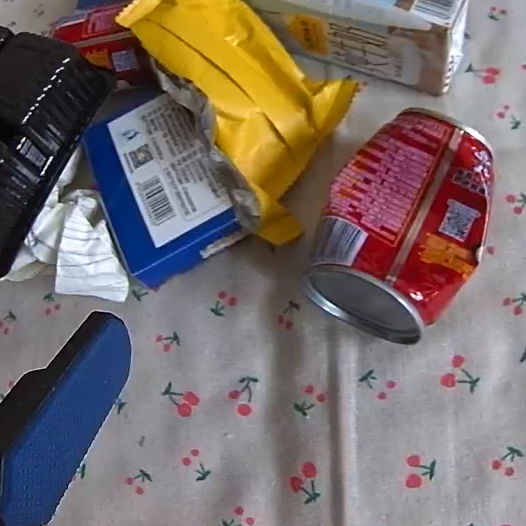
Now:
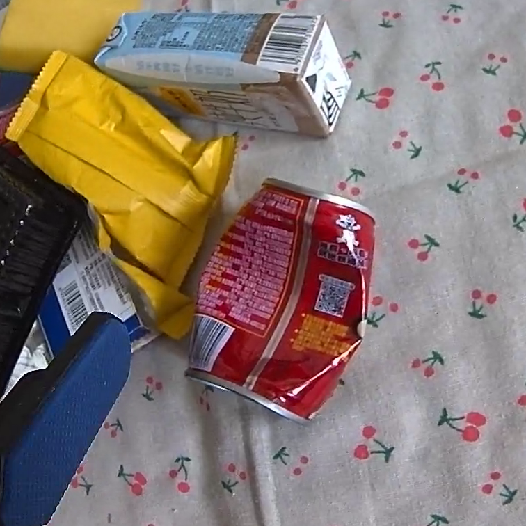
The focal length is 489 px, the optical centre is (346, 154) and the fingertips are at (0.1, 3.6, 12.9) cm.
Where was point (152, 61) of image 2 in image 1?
out of view
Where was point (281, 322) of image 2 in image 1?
[409, 236]
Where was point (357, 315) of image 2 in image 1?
[477, 241]
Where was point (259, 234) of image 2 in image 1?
[400, 153]
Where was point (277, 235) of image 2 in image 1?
[417, 156]
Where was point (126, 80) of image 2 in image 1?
[258, 3]
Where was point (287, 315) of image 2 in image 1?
[415, 231]
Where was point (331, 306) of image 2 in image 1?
[454, 230]
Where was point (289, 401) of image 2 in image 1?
[421, 304]
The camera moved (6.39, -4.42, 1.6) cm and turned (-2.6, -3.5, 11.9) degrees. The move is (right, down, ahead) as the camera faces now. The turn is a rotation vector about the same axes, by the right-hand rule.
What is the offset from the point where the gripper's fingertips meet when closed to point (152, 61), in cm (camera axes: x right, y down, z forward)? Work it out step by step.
Match in image 1: out of view, so can't triangulate
Depth: about 21.8 cm
Right of the camera: about -9.3 cm
Down from the camera: about -4.4 cm
From the fingertips = (right, down, depth) - fingertips = (-9.3, -4.4, 21.8) - (0.1, 3.6, 12.9) = (-9.4, -8.0, 8.9) cm
Between the fingers? no
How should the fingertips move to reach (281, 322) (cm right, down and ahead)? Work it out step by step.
Match in image 1: (409, 236)
Lens distortion: small
With the camera's turn undone = (409, 236) rotated by (2.6, 3.5, -11.9) degrees = (452, 196)
Disparity in x = 452 - 281 = 171 px
Pixels from centre = 452 - 346 = 106 px
Depth = (focal length * move right - pixels from centre * move ahead) / disparity = (489 * 6.39 - 106 * 1.6) / 171 = (3124.71 - 169.6) / 171 = 2955.11 / 171 = 17.3 cm
Right of the camera: about -2.4 cm
Down from the camera: about 6.2 cm
From the fingertips = (right, down, depth) - fingertips = (-2.4, 6.2, 17.3) - (0.1, 3.6, 12.9) = (-2.5, 2.6, 4.4) cm
Between the fingers? no
